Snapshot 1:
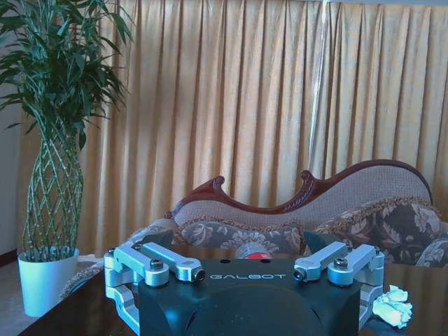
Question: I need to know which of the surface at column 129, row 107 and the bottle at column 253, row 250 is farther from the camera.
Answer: surface at column 129, row 107

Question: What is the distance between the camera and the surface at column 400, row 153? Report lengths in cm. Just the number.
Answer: 228

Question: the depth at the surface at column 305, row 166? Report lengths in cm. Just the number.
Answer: 227

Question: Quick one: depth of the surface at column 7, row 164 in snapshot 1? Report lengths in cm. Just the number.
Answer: 227

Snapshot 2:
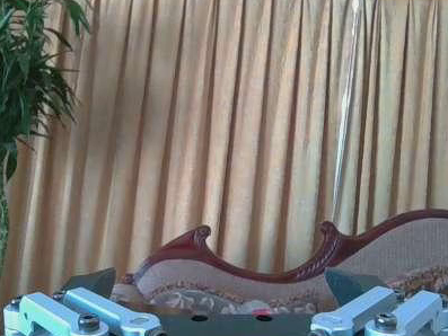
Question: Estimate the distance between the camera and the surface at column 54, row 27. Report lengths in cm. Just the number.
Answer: 262

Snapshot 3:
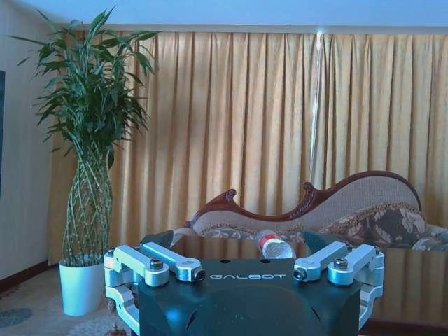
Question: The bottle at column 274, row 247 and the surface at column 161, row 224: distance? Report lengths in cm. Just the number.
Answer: 214

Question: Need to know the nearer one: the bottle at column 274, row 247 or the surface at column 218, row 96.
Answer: bottle at column 274, row 247

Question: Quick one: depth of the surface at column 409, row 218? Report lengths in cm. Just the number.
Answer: 169

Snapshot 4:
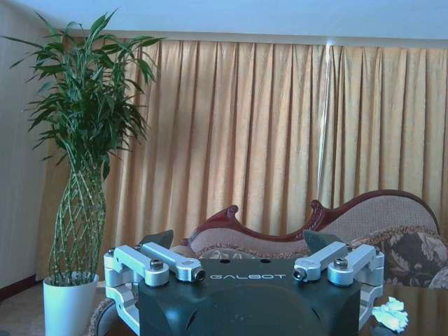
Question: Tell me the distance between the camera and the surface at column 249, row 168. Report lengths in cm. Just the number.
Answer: 245

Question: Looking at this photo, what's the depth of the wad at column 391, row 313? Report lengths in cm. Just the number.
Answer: 47

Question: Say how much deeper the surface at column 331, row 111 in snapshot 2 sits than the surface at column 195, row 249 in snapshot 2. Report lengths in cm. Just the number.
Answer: 58

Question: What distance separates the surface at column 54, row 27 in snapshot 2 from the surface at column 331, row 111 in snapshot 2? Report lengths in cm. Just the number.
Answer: 172

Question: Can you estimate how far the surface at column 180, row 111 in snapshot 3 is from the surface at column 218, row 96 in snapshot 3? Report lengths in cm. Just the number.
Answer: 39

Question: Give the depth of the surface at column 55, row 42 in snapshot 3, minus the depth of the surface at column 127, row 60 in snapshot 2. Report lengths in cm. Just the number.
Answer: -83

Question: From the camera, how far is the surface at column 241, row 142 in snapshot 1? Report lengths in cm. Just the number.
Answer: 231

